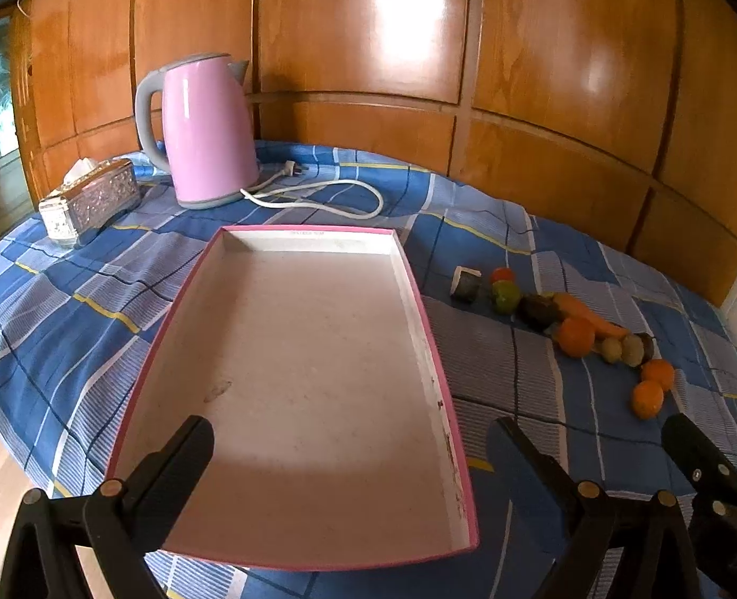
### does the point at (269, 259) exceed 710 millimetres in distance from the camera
nope

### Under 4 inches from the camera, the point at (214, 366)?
nope

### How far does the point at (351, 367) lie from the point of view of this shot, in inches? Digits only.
9

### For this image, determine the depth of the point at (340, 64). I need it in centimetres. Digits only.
45

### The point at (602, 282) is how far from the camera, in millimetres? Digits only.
375

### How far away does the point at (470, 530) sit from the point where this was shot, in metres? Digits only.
0.12

